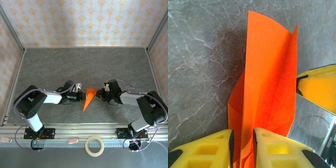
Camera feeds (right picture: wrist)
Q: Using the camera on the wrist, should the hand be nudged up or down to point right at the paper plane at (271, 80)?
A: It's up.
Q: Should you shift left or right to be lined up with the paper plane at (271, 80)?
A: Hmm, right.
